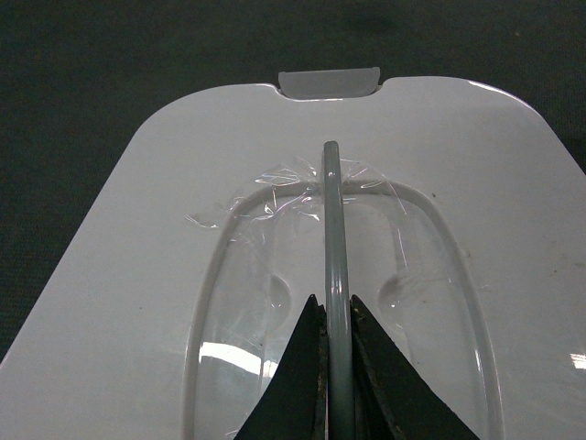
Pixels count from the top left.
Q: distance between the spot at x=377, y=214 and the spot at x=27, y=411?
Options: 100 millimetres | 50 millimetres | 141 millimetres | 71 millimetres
141 millimetres
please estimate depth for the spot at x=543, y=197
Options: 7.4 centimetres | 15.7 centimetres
15.7 centimetres
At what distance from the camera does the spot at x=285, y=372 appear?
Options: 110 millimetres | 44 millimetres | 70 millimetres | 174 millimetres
70 millimetres
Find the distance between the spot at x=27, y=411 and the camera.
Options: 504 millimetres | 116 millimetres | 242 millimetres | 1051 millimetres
116 millimetres
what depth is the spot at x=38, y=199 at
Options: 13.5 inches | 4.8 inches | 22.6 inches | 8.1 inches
8.1 inches
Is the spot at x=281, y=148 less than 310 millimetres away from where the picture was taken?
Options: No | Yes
Yes
